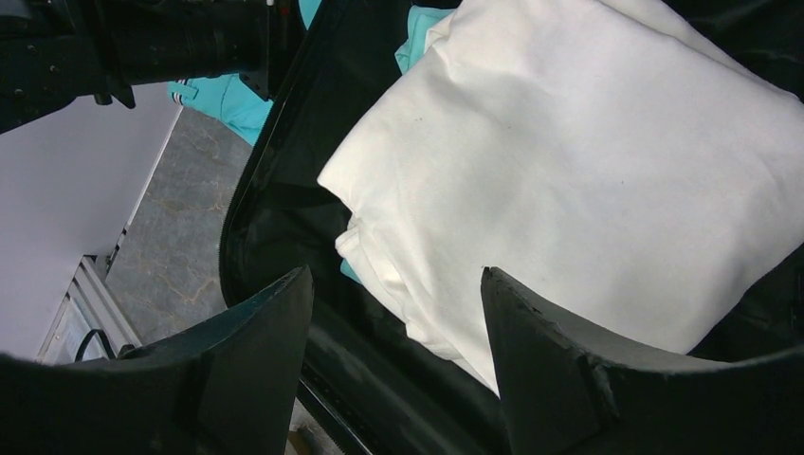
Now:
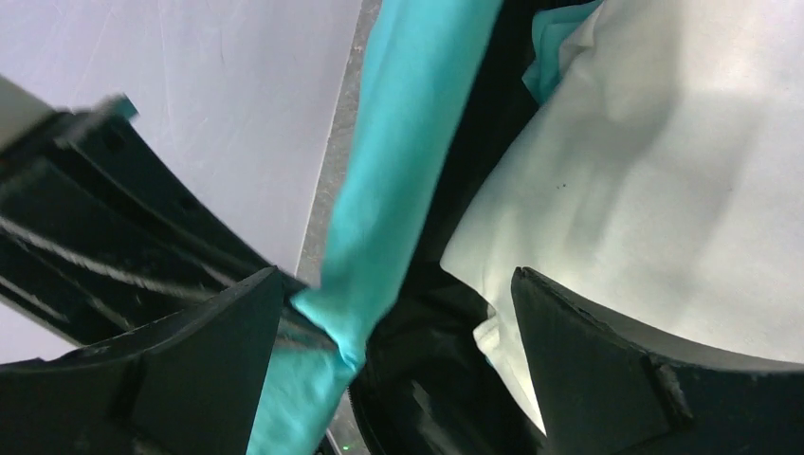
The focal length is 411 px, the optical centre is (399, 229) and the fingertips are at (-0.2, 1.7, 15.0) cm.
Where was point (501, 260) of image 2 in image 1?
[369, 174]
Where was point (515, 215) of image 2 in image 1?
[384, 138]
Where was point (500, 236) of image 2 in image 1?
[371, 155]
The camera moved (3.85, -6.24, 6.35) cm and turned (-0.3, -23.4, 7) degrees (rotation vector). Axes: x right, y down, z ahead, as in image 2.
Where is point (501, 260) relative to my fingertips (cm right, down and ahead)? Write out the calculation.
Match in image 1: (369, 174)
Lens distortion: small
Without the rotation = (369, 174) rotated by (0.3, 23.4, -7) degrees = (535, 162)
Shift in y = 162 − 260 = -98 px
Pixels from centre = 162 − 229 = -67 px
Depth = (focal length × move down − pixels from centre × move ahead) / shift = (411 × (-6.24) − (-67) × 6.35) / (-98) = (-2564.64 − (-425.45)) / (-98) = -2139.19 / (-98) = 21.8 cm
Right of the camera = (x − centre x) × depth / focal length = (501 − 399) × 21.8 / 411 = 5.4 cm
Down from the camera = (y − centre y) × depth / focal length = (260 − 229) × 21.8 / 411 = 1.6 cm
From the fingertips = (right, down, depth) − fingertips = (5.4, 1.6, 21.8) − (-0.2, 1.7, 15.0) = (5.6, -0.1, 6.8) cm
Between the fingers? no
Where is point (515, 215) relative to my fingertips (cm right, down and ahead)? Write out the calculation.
Match in image 1: (384, 138)
Lens distortion: small
Without the rotation = (384, 138) rotated by (0.3, 23.4, -7) degrees = (546, 121)
Shift in y = 121 − 215 = -94 px
Pixels from centre = 121 − 229 = -108 px
Depth = (focal length × move down − pixels from centre × move ahead) / shift = (411 × (-6.24) − (-108) × 6.35) / (-94) = (-2564.64 − (-685.8)) / (-94) = -1878.84 / (-94) = 20.0 cm
Right of the camera = (x − centre x) × depth / focal length = (515 − 399) × 20.0 / 411 = 5.6 cm
Down from the camera = (y − centre y) × depth / focal length = (215 − 229) × 20.0 / 411 = -0.7 cm
From the fingertips = (right, down, depth) − fingertips = (5.6, -0.7, 20.0) − (-0.2, 1.7, 15.0) = (5.8, -2.4, 5.0) cm
Between the fingers? no
